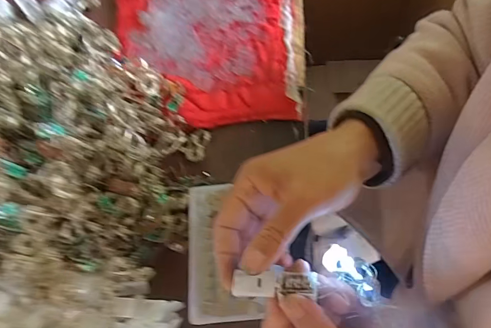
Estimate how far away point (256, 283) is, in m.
0.235
